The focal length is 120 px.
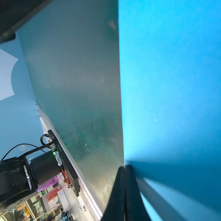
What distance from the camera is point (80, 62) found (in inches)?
4.13

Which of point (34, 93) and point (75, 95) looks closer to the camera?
point (75, 95)

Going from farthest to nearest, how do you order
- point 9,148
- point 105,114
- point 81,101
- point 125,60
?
1. point 9,148
2. point 81,101
3. point 105,114
4. point 125,60

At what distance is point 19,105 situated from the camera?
531 millimetres

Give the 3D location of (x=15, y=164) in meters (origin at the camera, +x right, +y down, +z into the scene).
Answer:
(-0.199, 0.106, 0.293)

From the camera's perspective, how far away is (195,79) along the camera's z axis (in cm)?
4.0

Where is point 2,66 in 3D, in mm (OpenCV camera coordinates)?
(-365, -142, 454)

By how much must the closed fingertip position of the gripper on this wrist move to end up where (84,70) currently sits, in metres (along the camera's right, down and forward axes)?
(-0.030, -0.076, 0.008)

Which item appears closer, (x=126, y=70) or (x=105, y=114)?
(x=126, y=70)

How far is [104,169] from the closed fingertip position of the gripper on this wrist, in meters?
0.050

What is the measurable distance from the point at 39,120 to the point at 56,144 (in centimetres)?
30.1

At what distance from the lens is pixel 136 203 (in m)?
0.063

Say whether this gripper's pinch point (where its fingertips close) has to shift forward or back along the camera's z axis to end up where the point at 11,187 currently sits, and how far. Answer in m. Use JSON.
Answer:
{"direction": "forward", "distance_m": 0.170}

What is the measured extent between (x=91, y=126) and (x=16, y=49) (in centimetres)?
48.7

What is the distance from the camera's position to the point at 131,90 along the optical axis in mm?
68

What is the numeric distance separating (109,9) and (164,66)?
1.59 inches

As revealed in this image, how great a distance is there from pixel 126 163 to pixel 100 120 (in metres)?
0.040

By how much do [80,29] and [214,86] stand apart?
0.299ft

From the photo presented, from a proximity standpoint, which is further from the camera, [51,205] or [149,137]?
[51,205]

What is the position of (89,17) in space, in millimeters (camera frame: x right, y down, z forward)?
(-13, -55, 76)

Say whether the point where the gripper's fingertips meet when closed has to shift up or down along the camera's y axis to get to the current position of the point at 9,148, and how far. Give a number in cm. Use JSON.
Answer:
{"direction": "down", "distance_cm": 10.5}

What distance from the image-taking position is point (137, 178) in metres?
0.091

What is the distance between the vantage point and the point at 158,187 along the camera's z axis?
7.7 cm

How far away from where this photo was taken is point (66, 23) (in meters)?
0.104

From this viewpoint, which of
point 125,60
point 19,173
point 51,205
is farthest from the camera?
point 51,205

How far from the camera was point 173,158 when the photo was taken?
0.205ft

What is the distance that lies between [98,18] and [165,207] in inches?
4.54
